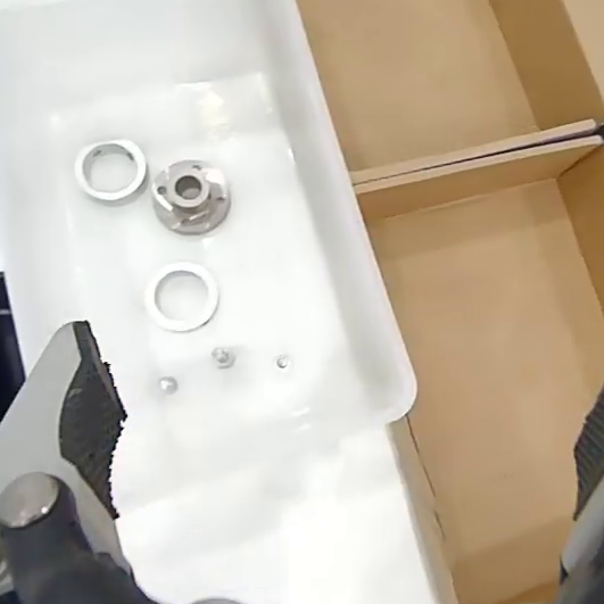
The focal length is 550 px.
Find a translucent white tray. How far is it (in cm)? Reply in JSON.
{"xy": [209, 73], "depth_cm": 43.3}
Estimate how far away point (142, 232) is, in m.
0.404
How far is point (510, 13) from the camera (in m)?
0.483
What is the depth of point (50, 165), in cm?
40.1
